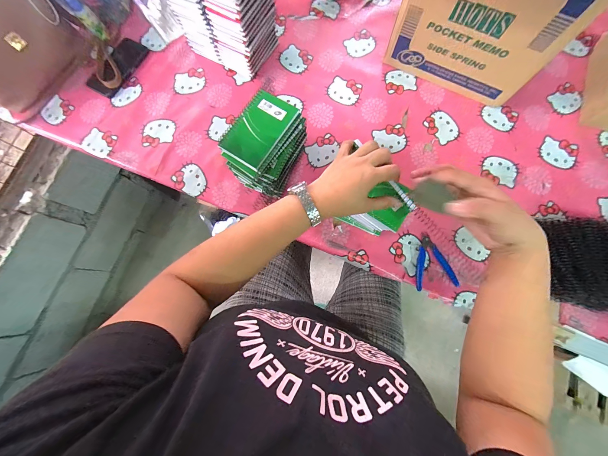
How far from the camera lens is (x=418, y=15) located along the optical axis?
1.688ft

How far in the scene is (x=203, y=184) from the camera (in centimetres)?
58.4

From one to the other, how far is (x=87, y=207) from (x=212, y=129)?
2.159 feet

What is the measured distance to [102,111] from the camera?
2.044ft

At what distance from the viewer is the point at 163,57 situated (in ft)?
2.178

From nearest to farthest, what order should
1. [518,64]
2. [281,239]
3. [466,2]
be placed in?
[281,239]
[466,2]
[518,64]

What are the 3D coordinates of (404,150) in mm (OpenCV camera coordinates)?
(236, -181, 597)

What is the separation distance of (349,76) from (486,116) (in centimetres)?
34.0

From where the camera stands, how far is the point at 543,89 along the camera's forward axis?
614mm

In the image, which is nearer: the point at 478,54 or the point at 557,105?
the point at 478,54

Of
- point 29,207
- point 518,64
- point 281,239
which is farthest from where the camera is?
point 29,207

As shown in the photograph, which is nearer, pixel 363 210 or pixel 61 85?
pixel 363 210

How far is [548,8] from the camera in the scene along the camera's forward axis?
1.361ft

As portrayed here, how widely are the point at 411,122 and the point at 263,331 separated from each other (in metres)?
0.579

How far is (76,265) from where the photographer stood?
973mm

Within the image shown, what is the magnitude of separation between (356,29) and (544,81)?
0.476m

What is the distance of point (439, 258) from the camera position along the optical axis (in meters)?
0.537

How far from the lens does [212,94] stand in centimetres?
63.9

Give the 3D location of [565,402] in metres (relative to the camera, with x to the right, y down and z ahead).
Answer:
(1.048, 0.699, 1.021)

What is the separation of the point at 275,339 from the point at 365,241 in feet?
1.113

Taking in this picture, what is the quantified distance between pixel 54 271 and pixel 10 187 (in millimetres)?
305

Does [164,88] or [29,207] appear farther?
[29,207]

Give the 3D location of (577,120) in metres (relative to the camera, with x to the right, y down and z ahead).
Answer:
(0.636, -0.248, 0.593)
